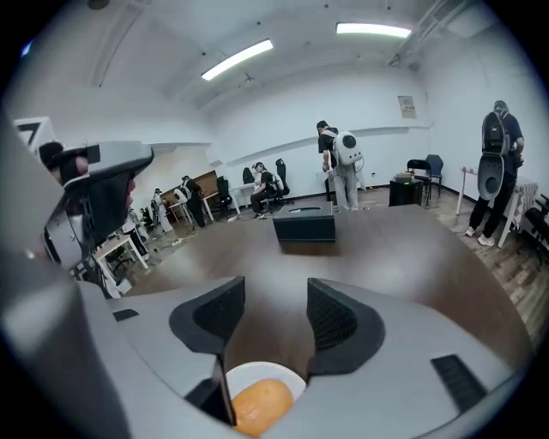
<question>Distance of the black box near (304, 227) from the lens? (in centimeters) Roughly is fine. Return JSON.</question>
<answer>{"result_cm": 42}</answer>
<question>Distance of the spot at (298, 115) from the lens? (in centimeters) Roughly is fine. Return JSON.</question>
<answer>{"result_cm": 285}</answer>
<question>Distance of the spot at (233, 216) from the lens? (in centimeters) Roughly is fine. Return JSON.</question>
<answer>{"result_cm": 371}</answer>
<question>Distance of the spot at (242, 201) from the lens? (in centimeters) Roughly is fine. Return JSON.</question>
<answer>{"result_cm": 424}</answer>
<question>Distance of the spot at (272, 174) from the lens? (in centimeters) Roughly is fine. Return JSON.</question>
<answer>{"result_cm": 303}</answer>
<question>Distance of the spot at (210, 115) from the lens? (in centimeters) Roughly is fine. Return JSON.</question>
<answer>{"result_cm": 332}</answer>
